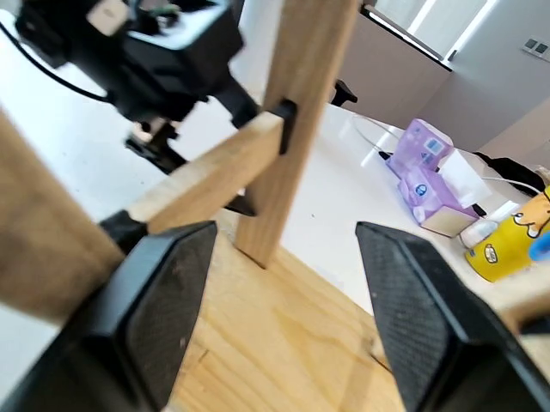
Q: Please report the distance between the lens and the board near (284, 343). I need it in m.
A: 0.216 metres
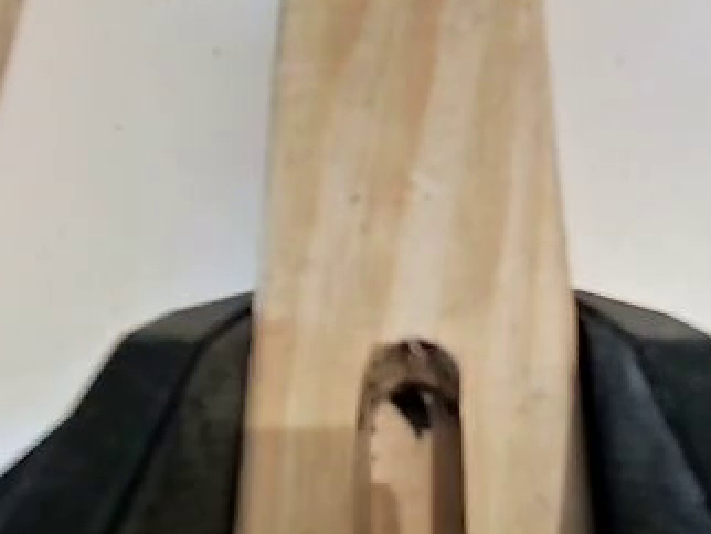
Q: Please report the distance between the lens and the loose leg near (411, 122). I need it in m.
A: 0.092 metres
